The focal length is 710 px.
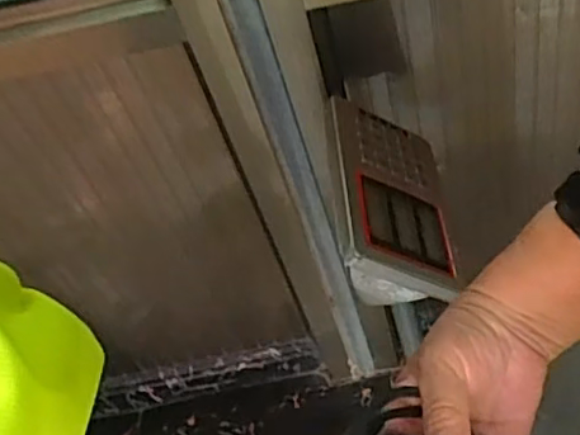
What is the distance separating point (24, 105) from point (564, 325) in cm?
71.1

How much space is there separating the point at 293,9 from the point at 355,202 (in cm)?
22.0

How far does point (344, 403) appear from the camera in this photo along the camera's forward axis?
1355 millimetres

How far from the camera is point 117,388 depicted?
1405 mm

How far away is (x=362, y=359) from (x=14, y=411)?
3.752 feet

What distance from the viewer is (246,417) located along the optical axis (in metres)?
1.422

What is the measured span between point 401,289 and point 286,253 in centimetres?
43.9

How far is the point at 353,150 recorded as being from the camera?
0.769 m

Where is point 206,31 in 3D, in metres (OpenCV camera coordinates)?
(-0.086, -0.201, 0.789)

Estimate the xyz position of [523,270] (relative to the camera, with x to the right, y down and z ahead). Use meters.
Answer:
(0.122, 0.028, 0.358)

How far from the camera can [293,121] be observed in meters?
0.889

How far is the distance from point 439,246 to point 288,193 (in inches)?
12.50

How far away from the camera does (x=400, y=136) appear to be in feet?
2.763

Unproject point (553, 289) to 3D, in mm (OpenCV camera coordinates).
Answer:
(135, 37, 349)

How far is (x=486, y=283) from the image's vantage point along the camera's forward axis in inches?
14.58

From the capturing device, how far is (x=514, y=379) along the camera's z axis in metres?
0.357

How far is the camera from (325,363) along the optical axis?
1.381m
